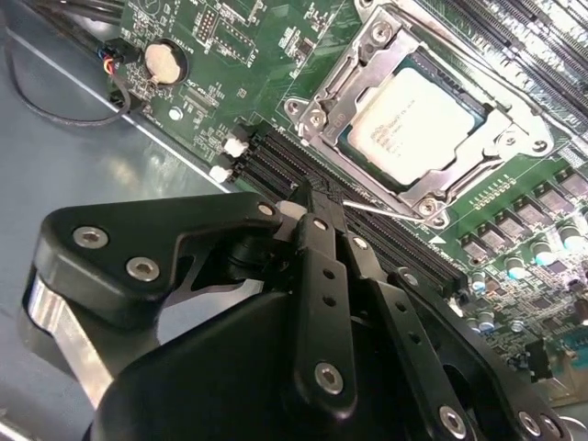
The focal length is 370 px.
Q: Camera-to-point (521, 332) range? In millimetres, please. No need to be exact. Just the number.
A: 212
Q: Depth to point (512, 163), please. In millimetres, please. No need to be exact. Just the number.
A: 160
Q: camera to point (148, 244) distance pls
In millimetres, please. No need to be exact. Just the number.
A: 76
